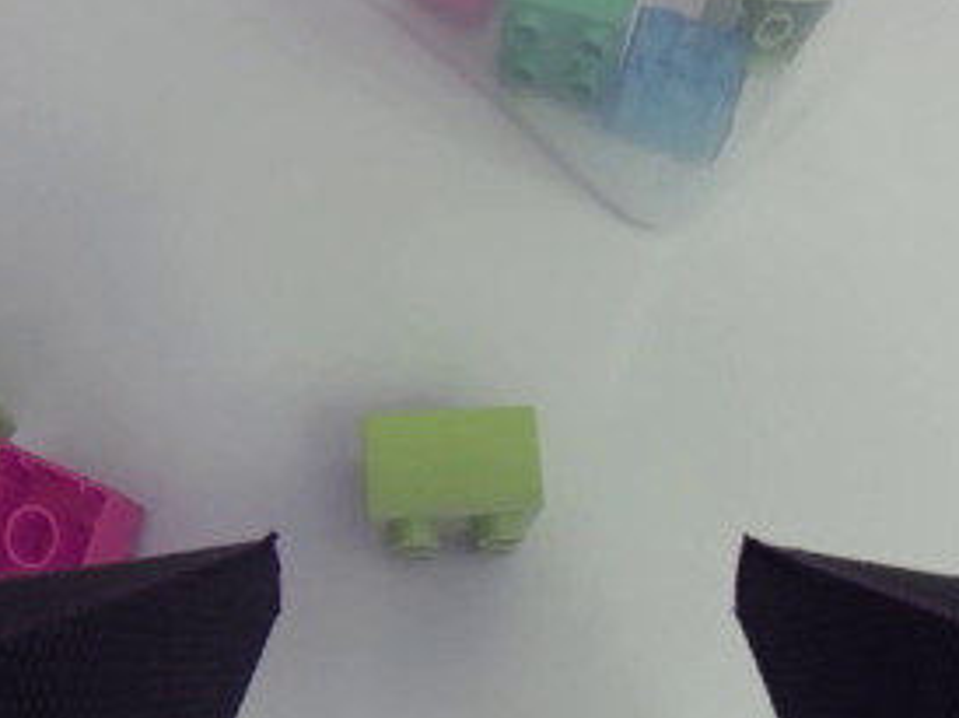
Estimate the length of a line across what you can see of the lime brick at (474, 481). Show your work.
Actual size ≈ 3.2 cm
Edges: (362, 481), (540, 481)
Size in pixels = 540 − 362 = 178 px
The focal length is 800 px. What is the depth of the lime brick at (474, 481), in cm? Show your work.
Depth = focal length × actual size / size in pixels = 800 × 3.2 / 178 = 14.4 cm
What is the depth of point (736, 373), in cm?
18.6
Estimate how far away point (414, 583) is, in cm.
16.1
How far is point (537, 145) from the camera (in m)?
0.205
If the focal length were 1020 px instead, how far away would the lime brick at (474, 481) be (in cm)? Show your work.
Depth = focal length × actual size / size in pixels = 1020 × 3.2 / 178 = 18.3 cm
